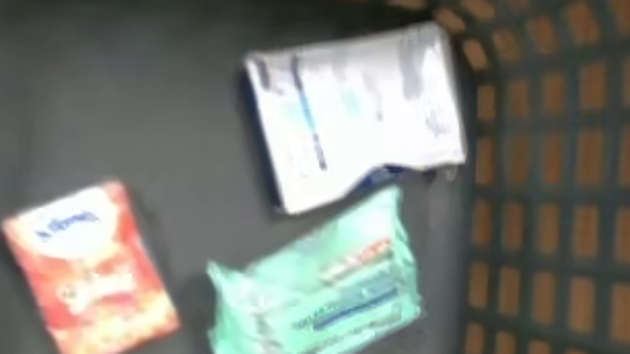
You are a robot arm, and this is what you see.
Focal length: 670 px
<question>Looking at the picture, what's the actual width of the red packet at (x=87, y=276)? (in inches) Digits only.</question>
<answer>2.0</answer>
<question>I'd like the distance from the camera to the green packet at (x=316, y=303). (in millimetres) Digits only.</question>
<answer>329</answer>
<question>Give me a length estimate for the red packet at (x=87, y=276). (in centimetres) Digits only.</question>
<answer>7.2</answer>
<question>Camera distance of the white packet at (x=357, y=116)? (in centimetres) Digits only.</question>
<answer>34.0</answer>
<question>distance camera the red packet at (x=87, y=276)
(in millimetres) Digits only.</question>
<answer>285</answer>
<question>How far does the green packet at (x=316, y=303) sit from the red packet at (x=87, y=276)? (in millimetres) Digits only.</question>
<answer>109</answer>
